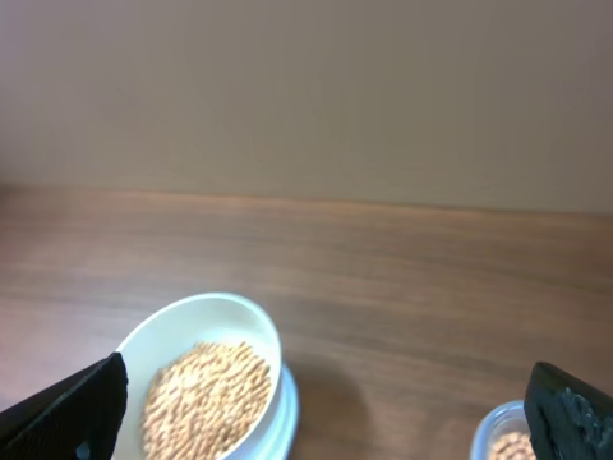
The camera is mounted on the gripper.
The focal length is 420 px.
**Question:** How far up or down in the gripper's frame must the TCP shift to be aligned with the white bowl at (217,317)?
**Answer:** Down by 7.4 in

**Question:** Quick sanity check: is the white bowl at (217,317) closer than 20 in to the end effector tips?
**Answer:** Yes

